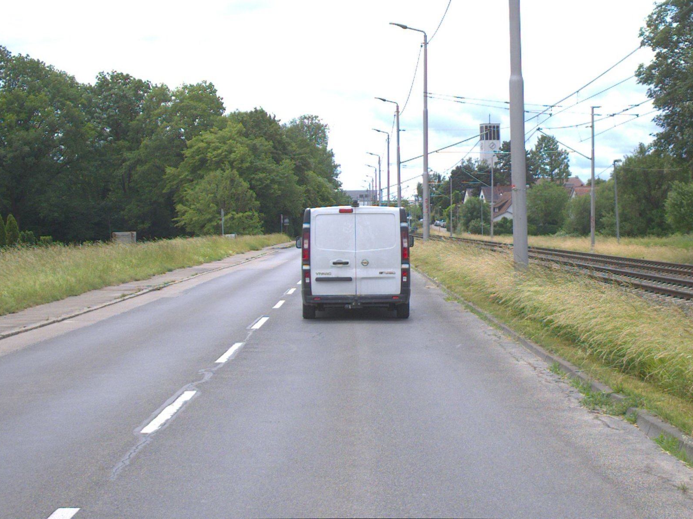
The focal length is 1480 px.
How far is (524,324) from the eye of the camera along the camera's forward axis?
71.5ft

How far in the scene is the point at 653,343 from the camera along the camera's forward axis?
1280 centimetres

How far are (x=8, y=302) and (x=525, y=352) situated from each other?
44.0 feet

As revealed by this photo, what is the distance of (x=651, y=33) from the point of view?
6638cm

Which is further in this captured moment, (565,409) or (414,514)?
(565,409)

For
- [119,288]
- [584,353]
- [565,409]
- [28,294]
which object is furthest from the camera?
[119,288]

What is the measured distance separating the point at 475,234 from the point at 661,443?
101 feet

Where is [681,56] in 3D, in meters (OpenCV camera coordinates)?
(14.64, -8.81, 64.63)

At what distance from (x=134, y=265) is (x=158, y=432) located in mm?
35194

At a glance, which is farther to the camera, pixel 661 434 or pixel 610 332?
pixel 610 332

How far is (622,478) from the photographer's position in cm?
920

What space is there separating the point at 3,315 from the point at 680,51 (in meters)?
44.4

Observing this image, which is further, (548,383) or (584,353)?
(584,353)

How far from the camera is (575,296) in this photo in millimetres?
16932

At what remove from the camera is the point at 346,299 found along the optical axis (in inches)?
946

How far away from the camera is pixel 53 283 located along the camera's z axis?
107 ft

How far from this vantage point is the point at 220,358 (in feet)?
56.9

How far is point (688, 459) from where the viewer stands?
9.84 m

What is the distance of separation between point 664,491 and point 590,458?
120 centimetres

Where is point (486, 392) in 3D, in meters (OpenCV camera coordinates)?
(1.33, 1.26, 14.14)

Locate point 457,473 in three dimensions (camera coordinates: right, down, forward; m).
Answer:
(0.70, 1.34, 9.35)

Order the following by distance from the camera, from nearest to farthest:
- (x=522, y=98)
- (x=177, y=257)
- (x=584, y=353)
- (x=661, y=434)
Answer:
(x=661, y=434) < (x=584, y=353) < (x=522, y=98) < (x=177, y=257)

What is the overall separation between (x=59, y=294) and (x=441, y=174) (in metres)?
26.2
